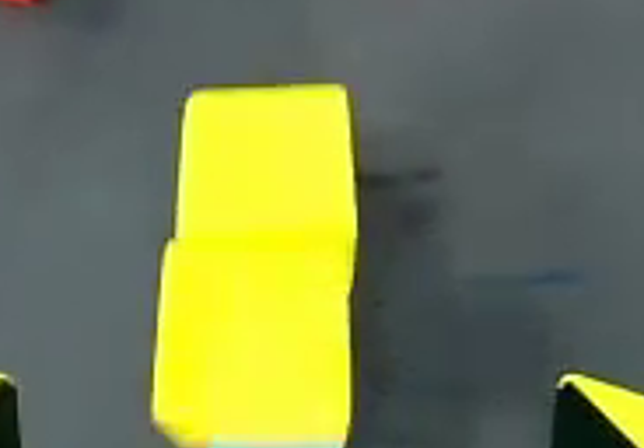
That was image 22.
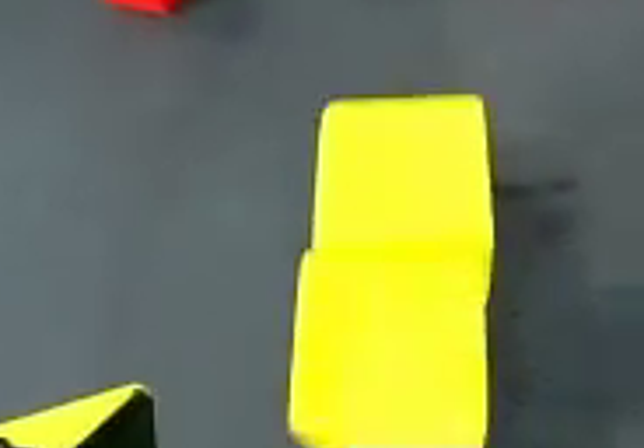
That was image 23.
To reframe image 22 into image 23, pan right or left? left
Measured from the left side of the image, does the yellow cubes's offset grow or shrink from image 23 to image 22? shrink
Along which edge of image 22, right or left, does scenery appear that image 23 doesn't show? right
